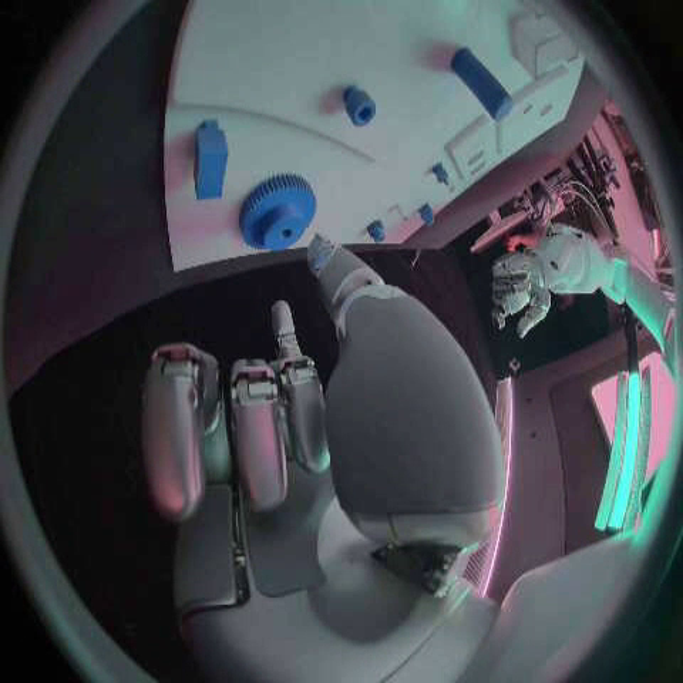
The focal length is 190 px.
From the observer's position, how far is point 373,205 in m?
0.196

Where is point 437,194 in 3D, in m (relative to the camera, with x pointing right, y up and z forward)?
(0.151, 0.176, 0.232)

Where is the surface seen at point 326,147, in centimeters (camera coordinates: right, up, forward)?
(-0.6, 10.2, 10.2)

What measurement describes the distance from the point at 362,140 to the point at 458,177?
197 millimetres

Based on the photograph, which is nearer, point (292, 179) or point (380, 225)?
point (292, 179)

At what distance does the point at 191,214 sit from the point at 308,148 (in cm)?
8.1

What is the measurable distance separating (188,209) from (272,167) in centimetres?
5.7

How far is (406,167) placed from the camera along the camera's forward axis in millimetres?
153

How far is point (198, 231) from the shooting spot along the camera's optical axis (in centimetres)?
10.6

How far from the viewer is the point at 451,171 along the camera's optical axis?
0.598ft

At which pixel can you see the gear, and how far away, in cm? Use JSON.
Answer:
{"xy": [278, 212], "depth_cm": 11.6}

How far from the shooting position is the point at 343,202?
0.169 m

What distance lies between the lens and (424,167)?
161 millimetres

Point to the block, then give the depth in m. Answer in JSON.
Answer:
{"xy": [211, 158], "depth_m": 0.053}

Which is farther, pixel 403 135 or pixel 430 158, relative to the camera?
pixel 430 158

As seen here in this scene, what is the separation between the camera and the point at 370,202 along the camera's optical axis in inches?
7.41

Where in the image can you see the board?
[283, 59]

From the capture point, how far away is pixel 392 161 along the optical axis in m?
0.138

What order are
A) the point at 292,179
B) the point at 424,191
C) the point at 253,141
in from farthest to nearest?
1. the point at 424,191
2. the point at 292,179
3. the point at 253,141

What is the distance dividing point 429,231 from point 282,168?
1.300 feet
